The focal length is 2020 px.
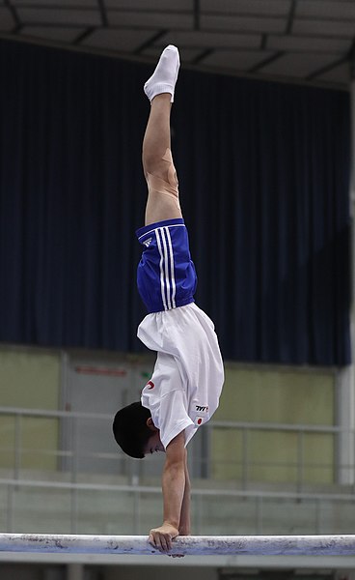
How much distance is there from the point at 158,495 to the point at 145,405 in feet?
58.3

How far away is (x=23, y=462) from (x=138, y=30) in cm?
686

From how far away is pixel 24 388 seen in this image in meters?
30.3

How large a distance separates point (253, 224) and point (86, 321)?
12.2 ft

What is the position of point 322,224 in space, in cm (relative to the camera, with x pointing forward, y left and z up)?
(3386, -243, 109)

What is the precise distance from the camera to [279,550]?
8.74 meters

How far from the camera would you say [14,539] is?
8632mm

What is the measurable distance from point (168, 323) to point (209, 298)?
2264 centimetres

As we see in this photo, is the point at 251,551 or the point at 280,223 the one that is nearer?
the point at 251,551

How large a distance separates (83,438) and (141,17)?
633 centimetres

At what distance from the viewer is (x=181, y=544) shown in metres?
8.86

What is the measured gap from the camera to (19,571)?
91.8 ft

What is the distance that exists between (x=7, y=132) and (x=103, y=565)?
24.9 feet

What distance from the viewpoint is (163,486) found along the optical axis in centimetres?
915

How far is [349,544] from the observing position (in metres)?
8.83

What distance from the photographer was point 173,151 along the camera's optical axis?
108ft

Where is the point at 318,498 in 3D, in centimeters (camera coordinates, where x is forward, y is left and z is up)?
(2673, -187, -274)

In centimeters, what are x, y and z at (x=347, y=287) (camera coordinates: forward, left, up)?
(3370, -283, 4)

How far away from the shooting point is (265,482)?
99.3 ft

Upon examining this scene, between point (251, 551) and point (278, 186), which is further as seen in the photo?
point (278, 186)
